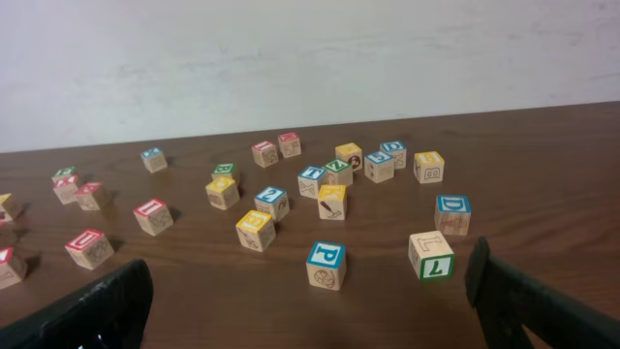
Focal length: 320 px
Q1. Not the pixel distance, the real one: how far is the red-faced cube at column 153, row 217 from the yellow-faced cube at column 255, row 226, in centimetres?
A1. 13.9 cm.

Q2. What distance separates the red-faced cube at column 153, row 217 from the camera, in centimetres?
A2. 38.1 cm.

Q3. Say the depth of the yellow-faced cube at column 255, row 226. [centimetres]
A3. 33.5 cm.

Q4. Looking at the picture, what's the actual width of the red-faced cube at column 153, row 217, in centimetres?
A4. 3.9 cm.

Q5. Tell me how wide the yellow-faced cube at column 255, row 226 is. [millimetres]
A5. 46 mm.

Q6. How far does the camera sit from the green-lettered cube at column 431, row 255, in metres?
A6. 0.272 m.

